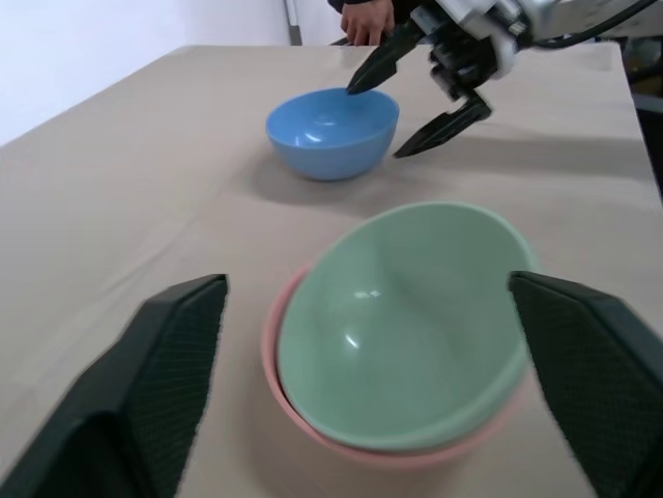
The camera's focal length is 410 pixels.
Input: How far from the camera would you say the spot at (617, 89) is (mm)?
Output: 470
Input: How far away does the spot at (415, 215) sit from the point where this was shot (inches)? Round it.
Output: 10
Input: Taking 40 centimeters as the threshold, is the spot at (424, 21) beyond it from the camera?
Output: no
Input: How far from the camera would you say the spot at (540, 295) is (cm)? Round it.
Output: 9
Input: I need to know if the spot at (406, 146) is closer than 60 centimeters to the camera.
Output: yes
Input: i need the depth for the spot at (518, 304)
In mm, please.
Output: 99
